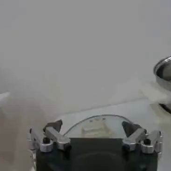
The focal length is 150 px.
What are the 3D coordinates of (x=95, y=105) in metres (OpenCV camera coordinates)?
(0.047, 0.100, 0.756)

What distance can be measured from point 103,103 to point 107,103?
0.018m

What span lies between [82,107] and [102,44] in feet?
1.052

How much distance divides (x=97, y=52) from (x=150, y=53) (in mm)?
217

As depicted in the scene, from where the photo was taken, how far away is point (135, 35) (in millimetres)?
610

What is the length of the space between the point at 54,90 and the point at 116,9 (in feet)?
1.487

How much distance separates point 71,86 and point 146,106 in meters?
0.345

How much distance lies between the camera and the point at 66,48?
669 mm

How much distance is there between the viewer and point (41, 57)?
2.302 ft

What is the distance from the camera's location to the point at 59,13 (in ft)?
2.037

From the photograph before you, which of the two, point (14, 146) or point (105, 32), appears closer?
point (105, 32)

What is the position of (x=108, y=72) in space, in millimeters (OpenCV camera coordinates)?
(102, -59, 684)

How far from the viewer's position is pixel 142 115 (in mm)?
595

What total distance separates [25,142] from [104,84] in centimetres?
60.8

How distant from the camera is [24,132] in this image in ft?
2.920

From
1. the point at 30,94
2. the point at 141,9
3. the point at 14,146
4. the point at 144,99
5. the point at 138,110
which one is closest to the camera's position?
the point at 141,9

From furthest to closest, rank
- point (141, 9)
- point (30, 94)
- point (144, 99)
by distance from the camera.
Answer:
point (30, 94) > point (144, 99) > point (141, 9)

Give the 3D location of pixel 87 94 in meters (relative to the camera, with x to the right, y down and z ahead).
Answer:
(0.008, 0.041, 0.738)

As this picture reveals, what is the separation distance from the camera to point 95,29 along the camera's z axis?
0.624 metres

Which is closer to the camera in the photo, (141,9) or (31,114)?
(141,9)

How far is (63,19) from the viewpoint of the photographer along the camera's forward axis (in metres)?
0.627

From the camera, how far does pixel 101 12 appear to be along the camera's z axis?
59.6 cm

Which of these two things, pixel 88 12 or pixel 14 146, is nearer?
pixel 88 12
